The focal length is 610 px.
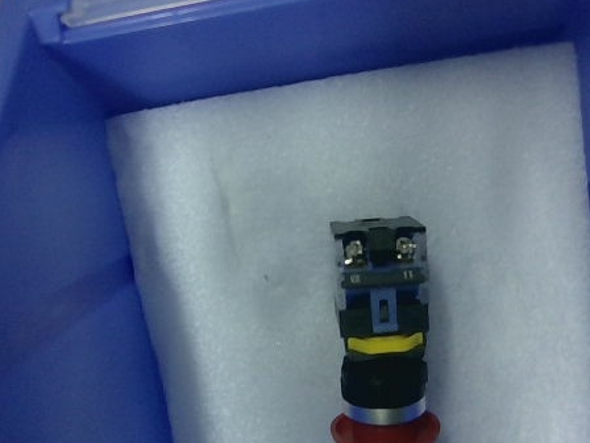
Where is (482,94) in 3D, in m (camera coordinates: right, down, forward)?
(0.067, -0.045, 0.222)

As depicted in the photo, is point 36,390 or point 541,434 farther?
point 541,434

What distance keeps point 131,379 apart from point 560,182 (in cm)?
17.1

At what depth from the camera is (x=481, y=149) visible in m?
0.22

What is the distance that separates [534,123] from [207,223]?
0.12 metres

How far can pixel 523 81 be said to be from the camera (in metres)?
0.22

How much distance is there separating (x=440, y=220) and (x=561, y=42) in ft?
0.25

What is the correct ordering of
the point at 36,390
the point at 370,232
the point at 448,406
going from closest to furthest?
the point at 36,390 < the point at 370,232 < the point at 448,406

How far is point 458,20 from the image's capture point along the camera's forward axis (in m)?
0.20

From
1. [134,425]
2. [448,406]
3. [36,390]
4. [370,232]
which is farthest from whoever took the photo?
[448,406]

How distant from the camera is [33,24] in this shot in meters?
0.19

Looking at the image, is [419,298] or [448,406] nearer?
[419,298]

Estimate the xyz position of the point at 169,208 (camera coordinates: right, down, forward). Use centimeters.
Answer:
(-4.7, -0.5, 23.0)

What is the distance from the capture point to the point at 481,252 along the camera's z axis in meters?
0.23

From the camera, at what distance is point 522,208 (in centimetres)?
22.5

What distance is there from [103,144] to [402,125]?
0.11m

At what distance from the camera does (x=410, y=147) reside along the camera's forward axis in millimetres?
225

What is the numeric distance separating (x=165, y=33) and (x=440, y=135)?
0.10m

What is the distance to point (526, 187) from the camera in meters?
0.22

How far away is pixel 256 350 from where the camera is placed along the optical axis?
23.3cm

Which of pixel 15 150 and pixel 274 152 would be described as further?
pixel 274 152

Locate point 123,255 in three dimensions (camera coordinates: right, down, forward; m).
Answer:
(-0.064, 0.013, 0.228)
